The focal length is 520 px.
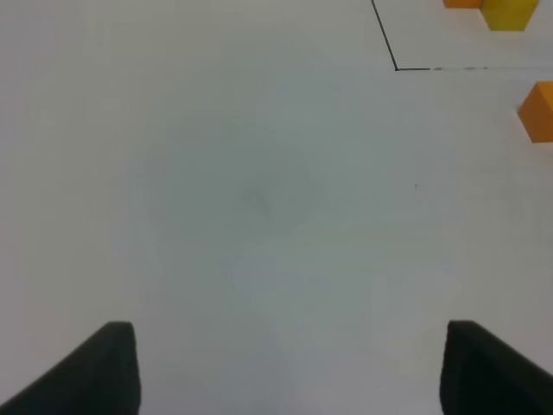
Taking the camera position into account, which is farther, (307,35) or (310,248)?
(307,35)

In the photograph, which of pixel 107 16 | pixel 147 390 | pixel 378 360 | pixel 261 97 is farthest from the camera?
pixel 107 16

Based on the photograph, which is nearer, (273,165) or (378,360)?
(378,360)

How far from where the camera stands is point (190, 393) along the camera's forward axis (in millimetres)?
114

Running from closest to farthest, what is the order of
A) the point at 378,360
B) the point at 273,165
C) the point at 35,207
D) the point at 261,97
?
the point at 378,360
the point at 35,207
the point at 273,165
the point at 261,97

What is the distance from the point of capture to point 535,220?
422 millimetres

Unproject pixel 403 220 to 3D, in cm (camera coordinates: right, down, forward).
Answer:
(9.6, 0.8, 41.1)

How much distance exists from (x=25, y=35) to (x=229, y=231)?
0.29m

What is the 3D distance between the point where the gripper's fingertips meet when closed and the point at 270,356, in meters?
0.23

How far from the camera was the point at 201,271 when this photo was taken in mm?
371

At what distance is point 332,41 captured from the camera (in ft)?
1.73

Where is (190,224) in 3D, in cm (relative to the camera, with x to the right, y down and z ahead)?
(-6.8, 1.0, 39.2)

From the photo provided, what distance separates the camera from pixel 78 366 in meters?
0.10

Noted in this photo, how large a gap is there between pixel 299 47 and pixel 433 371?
465 millimetres

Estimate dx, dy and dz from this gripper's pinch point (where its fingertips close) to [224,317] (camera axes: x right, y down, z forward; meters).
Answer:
(-0.042, 0.042, 0.229)

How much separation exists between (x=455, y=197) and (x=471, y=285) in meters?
0.08

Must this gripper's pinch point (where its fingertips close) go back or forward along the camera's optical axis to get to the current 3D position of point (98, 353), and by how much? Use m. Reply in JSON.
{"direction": "back", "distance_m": 0.022}

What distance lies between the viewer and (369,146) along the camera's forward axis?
452 mm

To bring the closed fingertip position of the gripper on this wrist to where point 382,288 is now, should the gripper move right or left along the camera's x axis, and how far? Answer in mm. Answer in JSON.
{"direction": "right", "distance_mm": 69}

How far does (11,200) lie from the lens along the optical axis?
0.39 metres

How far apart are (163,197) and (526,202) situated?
292 mm

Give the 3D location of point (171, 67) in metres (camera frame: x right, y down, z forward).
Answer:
(-0.102, -0.133, 0.487)

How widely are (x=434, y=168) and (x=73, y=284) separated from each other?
0.30 metres

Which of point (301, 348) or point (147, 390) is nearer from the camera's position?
point (147, 390)

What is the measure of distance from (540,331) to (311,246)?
169 mm

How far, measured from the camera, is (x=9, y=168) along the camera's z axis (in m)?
0.41

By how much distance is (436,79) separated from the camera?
1.668 feet
